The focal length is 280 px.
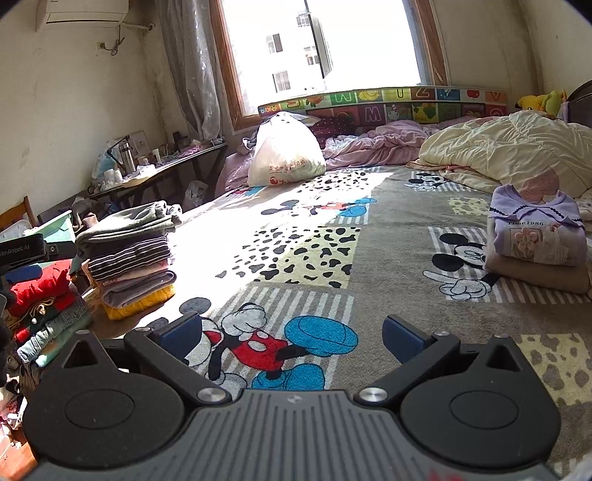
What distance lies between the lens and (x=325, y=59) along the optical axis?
1534 millimetres

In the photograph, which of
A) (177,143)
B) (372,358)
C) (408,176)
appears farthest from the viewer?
(177,143)

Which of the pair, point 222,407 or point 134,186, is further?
point 134,186

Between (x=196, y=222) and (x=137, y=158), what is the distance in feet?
4.076

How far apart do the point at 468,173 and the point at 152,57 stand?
2518 millimetres

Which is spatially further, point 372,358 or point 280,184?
point 280,184

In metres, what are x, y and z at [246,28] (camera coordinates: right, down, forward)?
(-0.341, -1.637, 1.530)

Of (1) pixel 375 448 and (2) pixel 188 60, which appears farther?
(2) pixel 188 60

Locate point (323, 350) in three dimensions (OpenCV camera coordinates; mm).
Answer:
(44, 142, 369)

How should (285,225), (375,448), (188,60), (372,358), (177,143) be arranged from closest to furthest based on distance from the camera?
(375,448) → (372,358) → (285,225) → (188,60) → (177,143)

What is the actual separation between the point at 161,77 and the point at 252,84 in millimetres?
884

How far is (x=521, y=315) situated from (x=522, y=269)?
0.099 m

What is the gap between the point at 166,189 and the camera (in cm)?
217.8

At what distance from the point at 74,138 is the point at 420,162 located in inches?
83.06

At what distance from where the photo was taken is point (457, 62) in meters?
1.188

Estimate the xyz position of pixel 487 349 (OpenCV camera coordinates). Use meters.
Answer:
(0.062, 0.032, 0.067)

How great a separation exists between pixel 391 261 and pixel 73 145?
1993 mm

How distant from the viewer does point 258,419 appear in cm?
4.9

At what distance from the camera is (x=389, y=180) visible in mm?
1026

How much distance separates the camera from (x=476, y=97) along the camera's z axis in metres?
1.226

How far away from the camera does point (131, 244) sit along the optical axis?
0.507 metres

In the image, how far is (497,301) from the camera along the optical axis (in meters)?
0.360

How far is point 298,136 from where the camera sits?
1.246m
